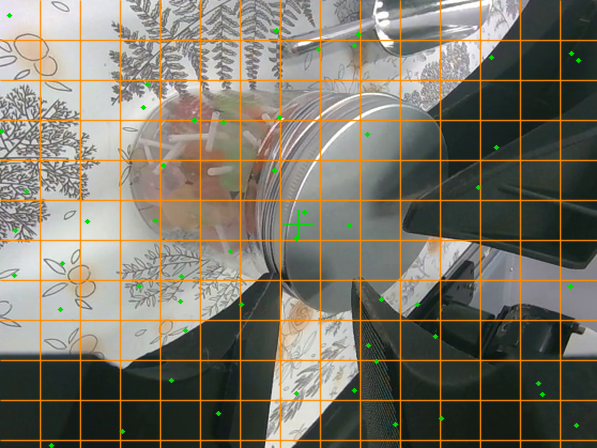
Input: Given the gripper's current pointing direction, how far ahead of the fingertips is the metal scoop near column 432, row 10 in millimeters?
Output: 226 millimetres
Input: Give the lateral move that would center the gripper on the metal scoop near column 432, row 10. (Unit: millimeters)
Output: Right by 81 millimetres
